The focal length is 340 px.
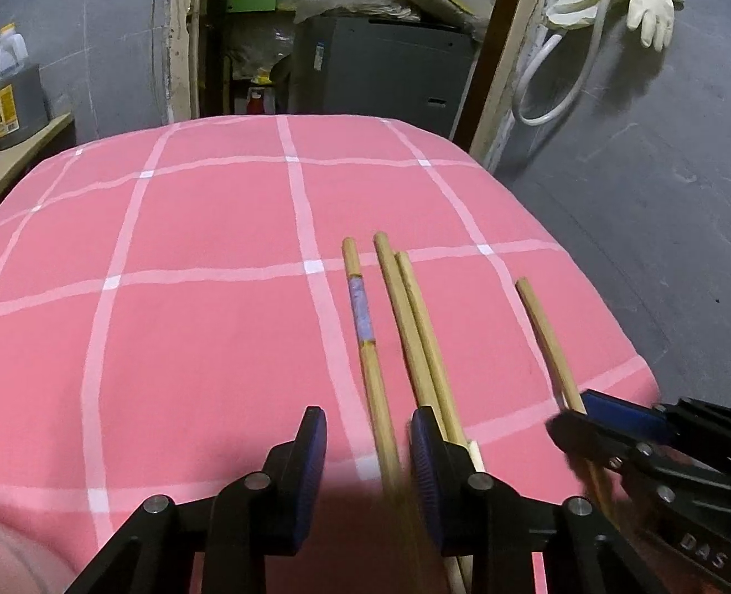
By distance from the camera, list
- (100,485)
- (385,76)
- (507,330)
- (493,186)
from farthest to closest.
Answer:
(385,76) → (493,186) → (507,330) → (100,485)

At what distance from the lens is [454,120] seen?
109.9cm

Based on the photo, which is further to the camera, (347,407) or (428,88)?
(428,88)

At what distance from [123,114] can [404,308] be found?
2.198 feet

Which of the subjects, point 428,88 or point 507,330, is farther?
point 428,88

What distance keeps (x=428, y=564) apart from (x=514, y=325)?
128 mm

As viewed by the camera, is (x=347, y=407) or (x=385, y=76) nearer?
(x=347, y=407)

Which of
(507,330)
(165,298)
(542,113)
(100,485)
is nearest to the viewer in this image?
(100,485)

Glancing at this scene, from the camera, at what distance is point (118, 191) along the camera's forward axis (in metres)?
0.181

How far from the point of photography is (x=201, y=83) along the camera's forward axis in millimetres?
554

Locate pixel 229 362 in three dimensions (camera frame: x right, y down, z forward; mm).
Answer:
(-55, 26, 129)

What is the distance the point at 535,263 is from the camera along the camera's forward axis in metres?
0.210

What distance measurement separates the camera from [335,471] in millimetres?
110

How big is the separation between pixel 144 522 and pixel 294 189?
7.77 inches

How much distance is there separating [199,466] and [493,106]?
0.897m

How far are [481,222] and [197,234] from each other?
18.2cm

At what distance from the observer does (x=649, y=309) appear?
1.687ft

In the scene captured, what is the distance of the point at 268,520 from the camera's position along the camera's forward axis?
6.7 cm

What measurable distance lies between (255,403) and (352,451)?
0.135ft

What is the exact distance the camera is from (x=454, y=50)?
0.892m

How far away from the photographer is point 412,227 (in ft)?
0.678

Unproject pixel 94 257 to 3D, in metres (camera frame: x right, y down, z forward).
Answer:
(-0.149, -0.026, 0.144)

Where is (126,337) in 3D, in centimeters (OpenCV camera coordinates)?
(-10.5, 1.5, 12.2)
